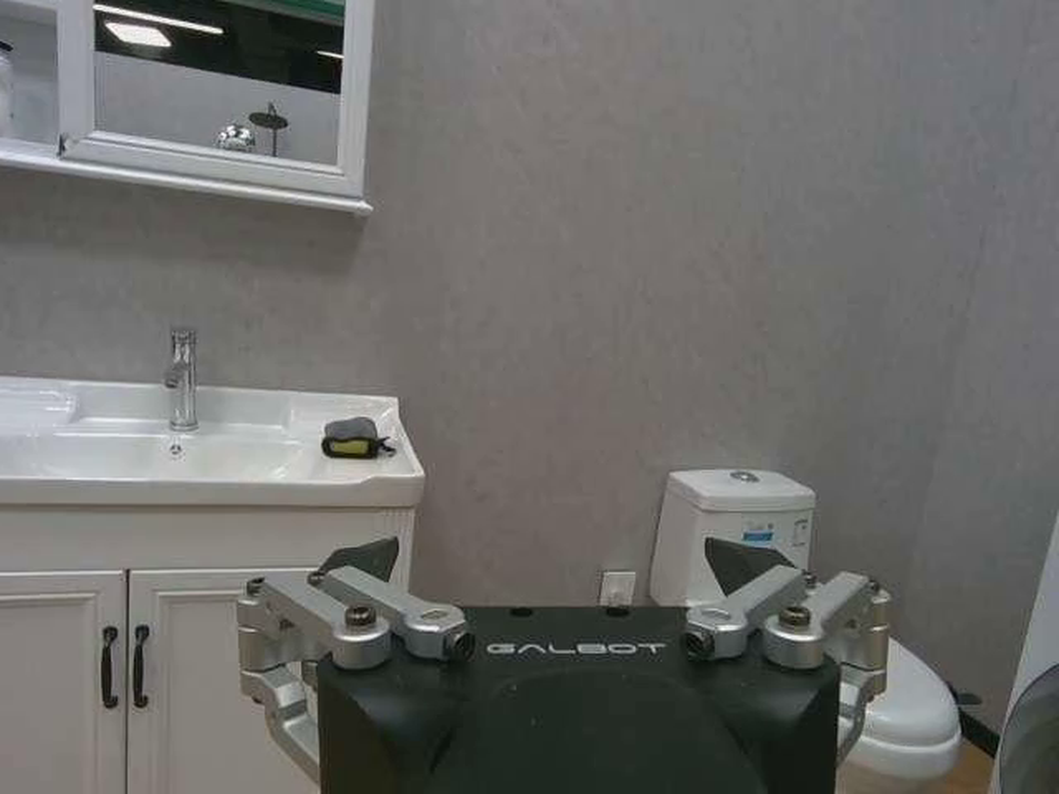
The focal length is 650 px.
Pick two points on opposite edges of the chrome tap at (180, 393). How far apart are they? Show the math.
True size: about 19.8 cm
Edge pixels: (179, 326), (181, 430)
Apparent size = sqrt((181 - 179)^2 + (430 - 326)^2) = 104 px
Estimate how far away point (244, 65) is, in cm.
110.5
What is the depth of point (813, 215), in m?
1.60
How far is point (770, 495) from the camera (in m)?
1.50
